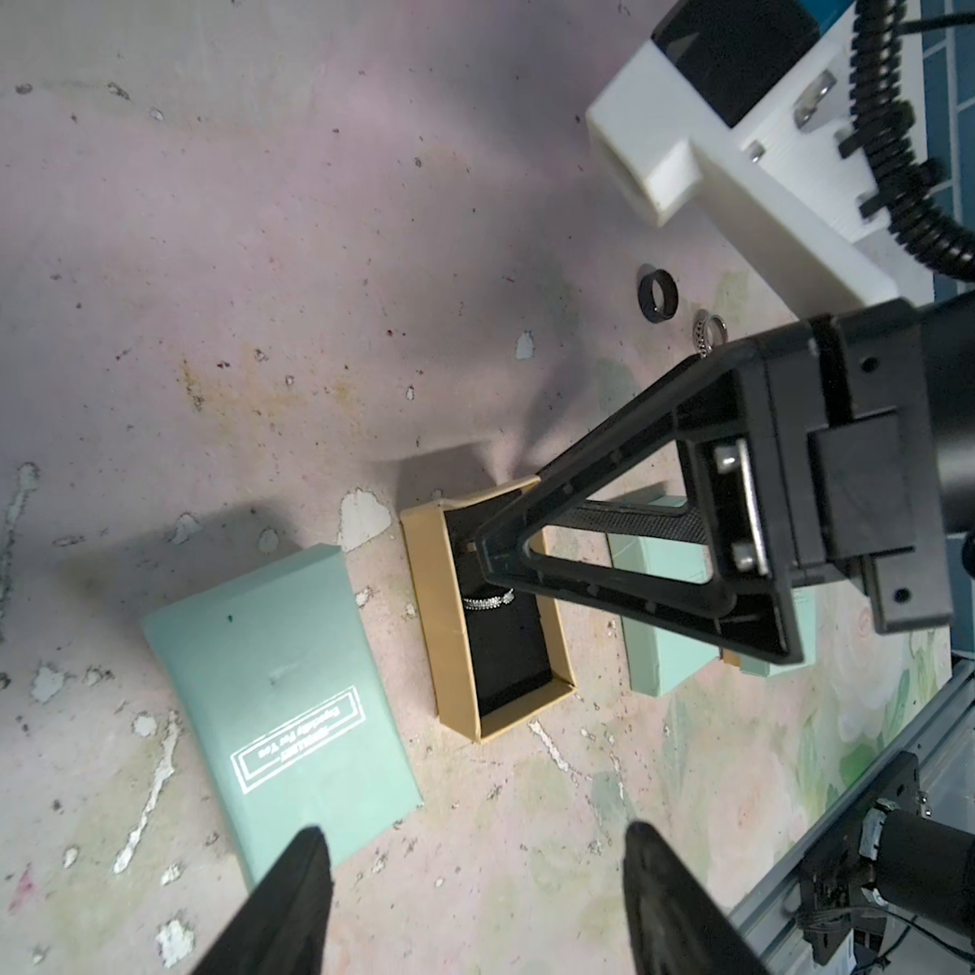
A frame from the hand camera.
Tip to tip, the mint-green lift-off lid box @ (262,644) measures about 7.7 centimeters.
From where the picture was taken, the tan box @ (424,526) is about 18.2 centimeters away.
